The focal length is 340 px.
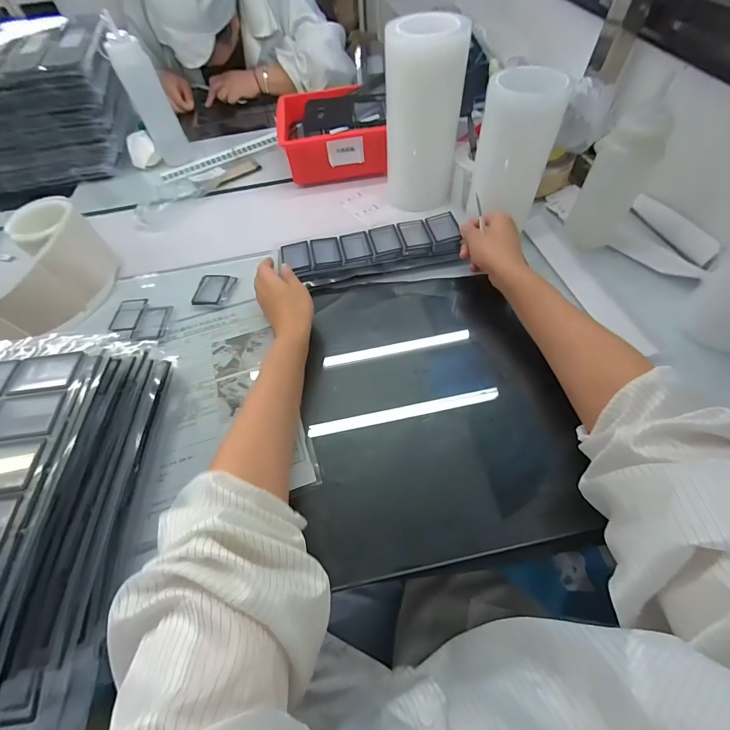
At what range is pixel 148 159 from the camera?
0.732 meters

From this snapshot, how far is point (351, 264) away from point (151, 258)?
0.442 metres

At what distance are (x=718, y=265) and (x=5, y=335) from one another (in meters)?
0.899

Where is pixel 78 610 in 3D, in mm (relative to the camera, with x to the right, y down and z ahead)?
(-233, 200, 279)

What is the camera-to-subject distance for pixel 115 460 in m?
0.339

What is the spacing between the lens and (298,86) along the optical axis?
0.857 metres

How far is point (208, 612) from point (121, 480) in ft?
0.667

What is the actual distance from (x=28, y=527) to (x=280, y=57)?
1033 mm

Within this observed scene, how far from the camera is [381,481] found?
398mm

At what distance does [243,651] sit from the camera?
193 mm

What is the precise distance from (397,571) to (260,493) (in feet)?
0.627

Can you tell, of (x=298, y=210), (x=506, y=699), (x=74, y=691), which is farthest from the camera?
(x=298, y=210)

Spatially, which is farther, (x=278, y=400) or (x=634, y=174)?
(x=634, y=174)

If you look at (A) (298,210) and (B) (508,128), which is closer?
(B) (508,128)

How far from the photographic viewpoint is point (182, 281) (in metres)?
0.551

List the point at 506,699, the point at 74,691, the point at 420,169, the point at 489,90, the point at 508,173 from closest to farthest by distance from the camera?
the point at 506,699, the point at 74,691, the point at 489,90, the point at 508,173, the point at 420,169

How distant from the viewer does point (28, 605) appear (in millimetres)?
252

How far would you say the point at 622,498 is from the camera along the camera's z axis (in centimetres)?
26.2

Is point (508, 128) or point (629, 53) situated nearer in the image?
point (508, 128)

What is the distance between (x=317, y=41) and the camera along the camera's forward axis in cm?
85.4

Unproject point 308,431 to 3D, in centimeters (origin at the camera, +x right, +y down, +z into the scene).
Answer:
(-6.7, 7.9, 40.8)

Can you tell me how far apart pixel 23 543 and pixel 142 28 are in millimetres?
1190

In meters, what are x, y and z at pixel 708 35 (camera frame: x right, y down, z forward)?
(0.476, -0.455, 0.473)
